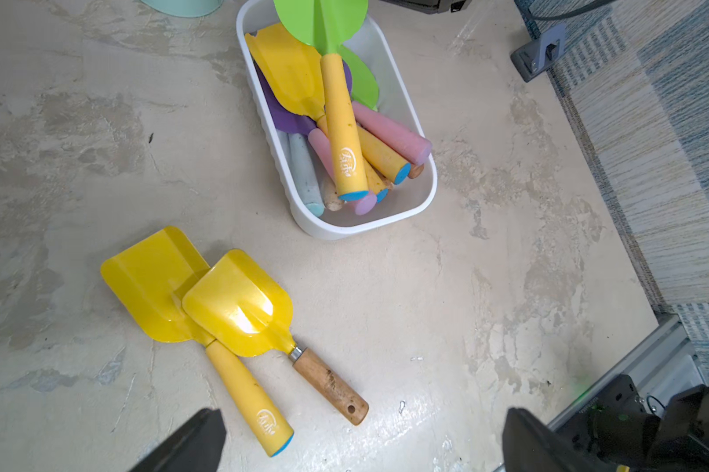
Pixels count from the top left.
### Suppose the picture is rotated 180 degrees. Which side of the gripper would the yellow handle located at column 271, row 429 then be on, left or right?
right

### Which direction should a lid resting on the shovel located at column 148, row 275 be shifted in the image to cover the yellow handle located at column 271, row 429 instead, left or right?
right

### Packing a shelf left to right in the order shown in the photo, does the wooden handle located at column 313, row 368 go in before or after the shovel?
after

